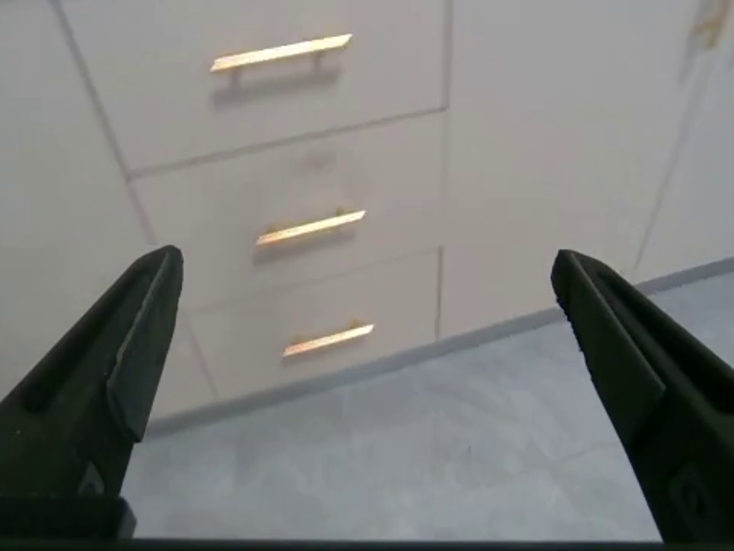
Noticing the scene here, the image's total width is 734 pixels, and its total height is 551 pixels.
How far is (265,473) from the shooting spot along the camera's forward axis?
2.836 ft

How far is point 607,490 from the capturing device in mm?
856

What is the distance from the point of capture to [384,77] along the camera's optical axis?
587 mm

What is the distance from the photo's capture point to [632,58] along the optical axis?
0.71m

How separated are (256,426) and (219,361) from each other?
0.17m

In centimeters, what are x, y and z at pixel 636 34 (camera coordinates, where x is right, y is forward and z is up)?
(36.1, 68.9, 32.3)

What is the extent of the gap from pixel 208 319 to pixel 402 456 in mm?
424

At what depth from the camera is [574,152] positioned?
76.8 centimetres

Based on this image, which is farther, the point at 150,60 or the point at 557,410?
the point at 557,410

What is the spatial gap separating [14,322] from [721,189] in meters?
1.18

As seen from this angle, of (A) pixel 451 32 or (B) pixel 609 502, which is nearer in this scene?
(A) pixel 451 32

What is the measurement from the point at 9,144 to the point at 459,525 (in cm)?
81.8

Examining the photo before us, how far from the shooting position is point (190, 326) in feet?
2.45

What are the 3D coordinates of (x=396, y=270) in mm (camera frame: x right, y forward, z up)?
(46, 809, 9)

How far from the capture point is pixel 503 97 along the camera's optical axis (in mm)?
660

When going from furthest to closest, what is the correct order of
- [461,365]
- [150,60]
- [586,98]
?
[461,365]
[586,98]
[150,60]

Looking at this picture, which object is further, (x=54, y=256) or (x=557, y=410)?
(x=557, y=410)

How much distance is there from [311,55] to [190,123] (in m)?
0.15

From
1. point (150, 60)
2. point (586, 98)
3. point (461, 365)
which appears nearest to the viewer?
point (150, 60)

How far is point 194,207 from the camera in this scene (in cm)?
61.4

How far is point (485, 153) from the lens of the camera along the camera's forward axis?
2.330 feet

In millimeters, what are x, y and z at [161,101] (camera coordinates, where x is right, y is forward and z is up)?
(-220, 518, 186)

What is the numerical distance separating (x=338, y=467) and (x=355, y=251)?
0.40 m
